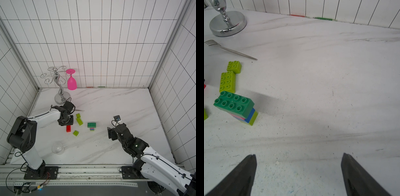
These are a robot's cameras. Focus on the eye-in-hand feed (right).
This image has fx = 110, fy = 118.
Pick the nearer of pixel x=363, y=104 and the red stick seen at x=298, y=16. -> pixel x=363, y=104
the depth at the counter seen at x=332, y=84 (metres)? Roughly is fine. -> approximately 0.30 m
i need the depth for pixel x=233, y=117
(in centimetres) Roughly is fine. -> approximately 27 cm
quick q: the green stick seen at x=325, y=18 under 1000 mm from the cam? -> yep
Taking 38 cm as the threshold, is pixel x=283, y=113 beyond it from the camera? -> nope
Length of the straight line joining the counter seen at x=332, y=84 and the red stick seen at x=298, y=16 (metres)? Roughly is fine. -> approximately 0.39 m
